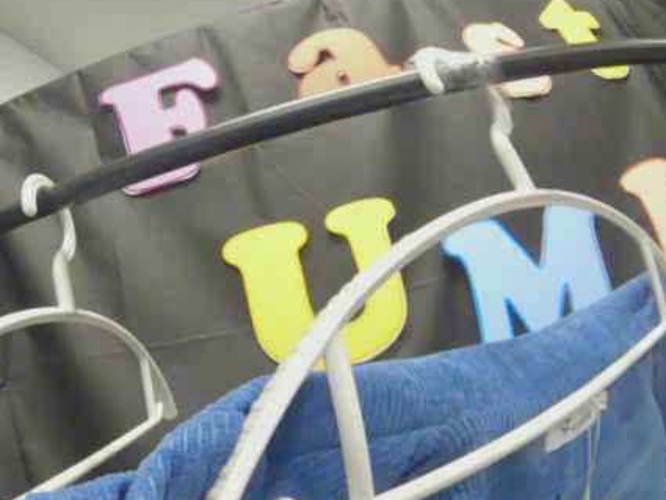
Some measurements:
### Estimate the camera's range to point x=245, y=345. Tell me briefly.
It's roughly 34.4 inches from the lens.

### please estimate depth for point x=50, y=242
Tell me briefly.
Looks like 37.3 inches.

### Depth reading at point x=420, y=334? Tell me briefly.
Maybe 35.9 inches.

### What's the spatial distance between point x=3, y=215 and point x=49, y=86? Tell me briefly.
It comes to 44.6 inches.

